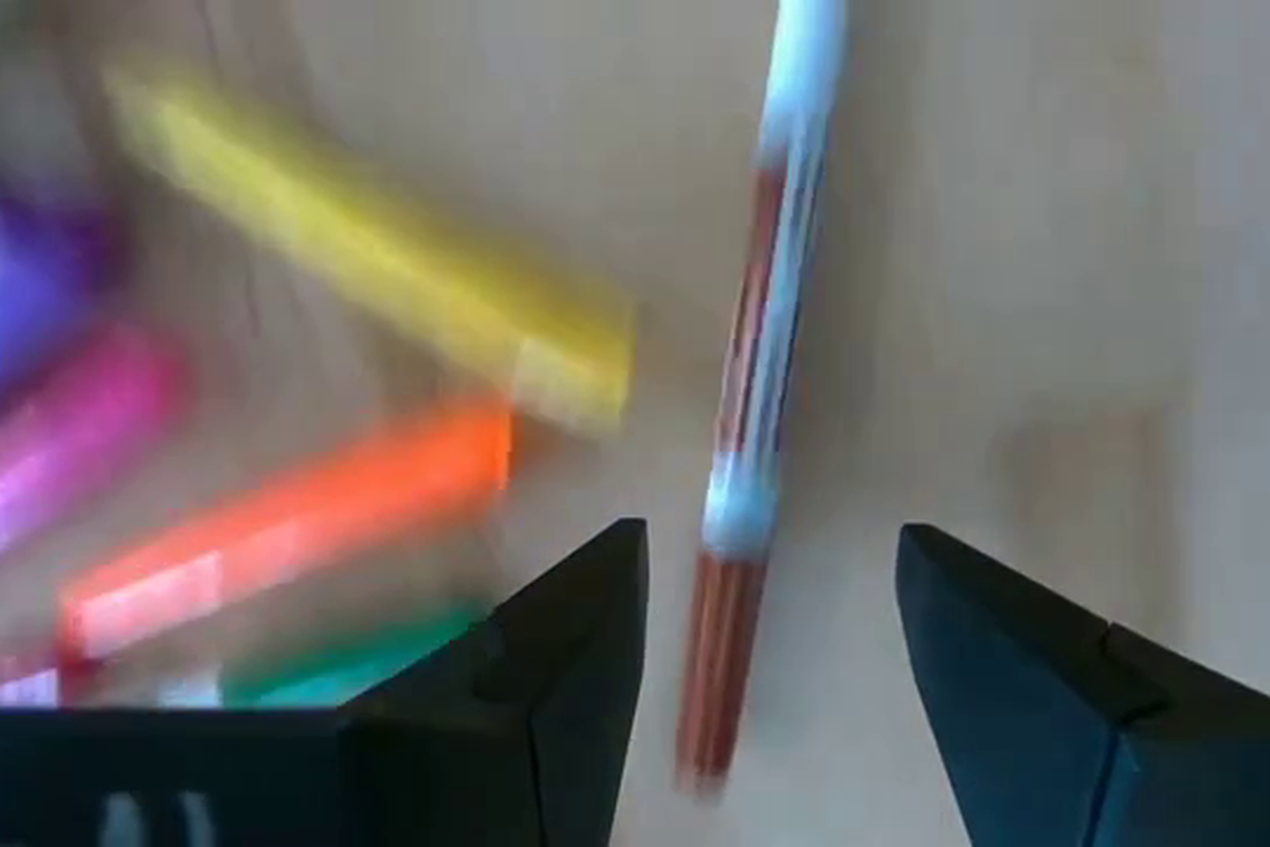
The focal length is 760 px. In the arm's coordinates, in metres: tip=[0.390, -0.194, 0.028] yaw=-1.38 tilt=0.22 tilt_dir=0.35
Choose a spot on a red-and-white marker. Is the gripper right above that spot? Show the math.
Red-and-white marker: at (749, 474)
Where the gripper would land: (784, 535)
Gap right in the picture ≈ -0.005 m
Gap up in the picture ≈ 0.010 m
Picture right, in the arm's axes = (cos(yaw), sin(yaw)) = (cos(-1.38), sin(-1.38)) = (0.190, -0.982)
Picture up, in the arm's axes = (-sin(yaw), cos(yaw)) = (0.982, 0.190)
Move = gap right * picture right + gap up * picture up = -0.005 * (0.190, -0.982) + 0.010 * (0.982, 0.190) = (0.009, 0.007) m
Target = tip + move = (0.390, -0.194) + (0.009, 0.007) = (0.399, -0.187) m
Distance to move = sqrt(0.009^2 + 0.007^2) = 0.011 m
Lined up (within 0.02 m)? 0.011 < 0.02, so yes
